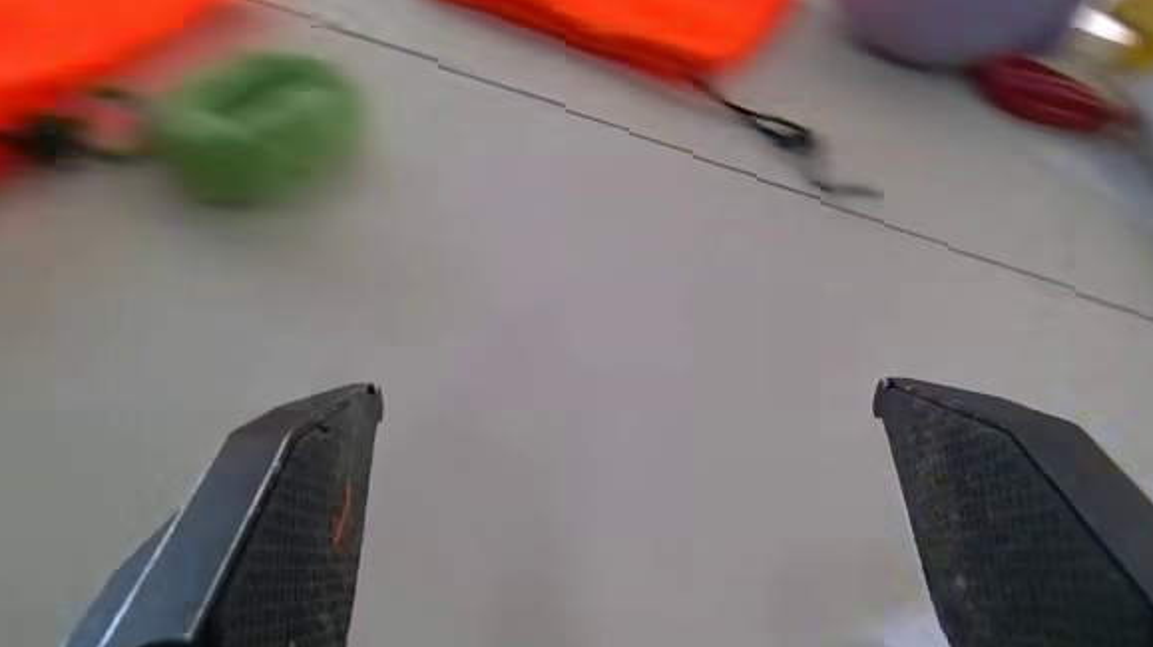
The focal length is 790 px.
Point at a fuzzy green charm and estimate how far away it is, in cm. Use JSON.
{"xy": [257, 124], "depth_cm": 22.7}
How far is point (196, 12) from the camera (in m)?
0.31
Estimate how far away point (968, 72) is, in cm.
45.6
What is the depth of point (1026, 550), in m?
0.07
